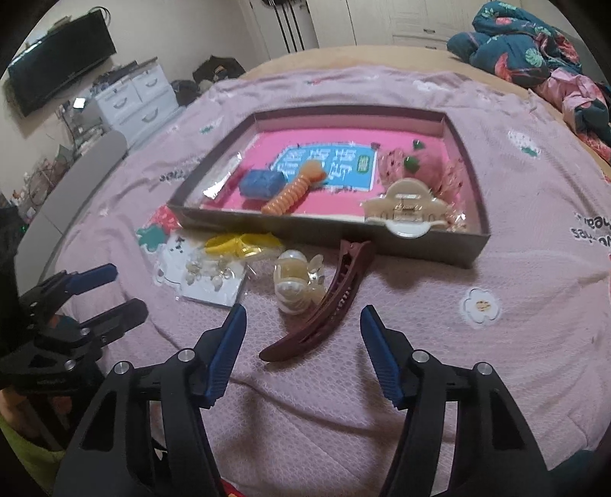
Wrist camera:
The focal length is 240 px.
Operator: Which is farther away in this picture, pixel (307, 338) or pixel (277, 310)?
Robot: pixel (277, 310)
Operator: Locate an orange spiral clip and estimate the distance from the camera (inches). Write not visible for anything that's not in the picture.
Robot: (294, 193), 9 inches
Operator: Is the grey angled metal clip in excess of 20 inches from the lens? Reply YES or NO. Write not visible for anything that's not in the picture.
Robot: not visible
Operator: Locate the blue block with one point. Write not visible for anything that's not in the picture.
Robot: (262, 184)
Operator: Please give distance of pixel (123, 351) from the dark red hair clip seen at (325, 304). Answer in inches. A rough figure will do. Number only. Write not visible for anything that's not in the picture.
Robot: 8
